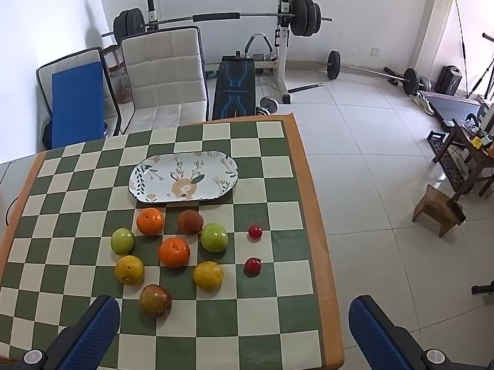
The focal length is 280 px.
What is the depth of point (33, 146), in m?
1.12
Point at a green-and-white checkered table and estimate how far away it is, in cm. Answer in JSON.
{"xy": [272, 317], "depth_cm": 50.8}
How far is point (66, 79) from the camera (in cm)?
107.7
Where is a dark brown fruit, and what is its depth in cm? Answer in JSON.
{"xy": [190, 221], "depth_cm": 57.6}
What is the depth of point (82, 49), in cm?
150.4
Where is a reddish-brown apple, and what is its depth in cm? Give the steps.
Pixel: (154, 301)
Edges: (139, 297), (171, 305)
Span in pixels = √((171 - 139)² + (305 - 297)²) = 33 px
True span ≈ 6.0 cm
Depth = focal length × true span / span in pixels = 280 × 6.0 / 33 = 50.9 cm
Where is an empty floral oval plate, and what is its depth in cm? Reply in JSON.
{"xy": [183, 182], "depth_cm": 68.2}
